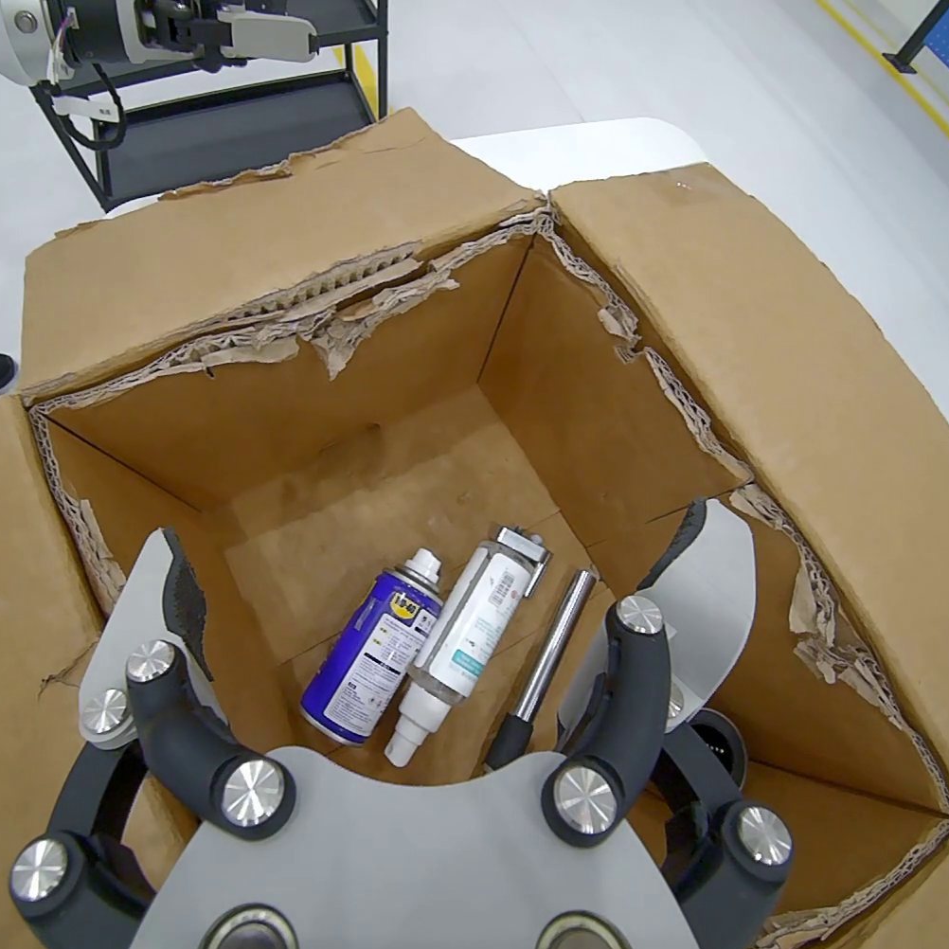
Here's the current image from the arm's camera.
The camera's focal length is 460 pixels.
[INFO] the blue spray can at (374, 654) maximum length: 11.2cm.
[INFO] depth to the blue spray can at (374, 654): 25.0cm.
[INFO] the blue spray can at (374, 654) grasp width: 4.2cm.
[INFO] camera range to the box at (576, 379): 24.8cm.
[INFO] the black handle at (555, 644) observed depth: 29.1cm.
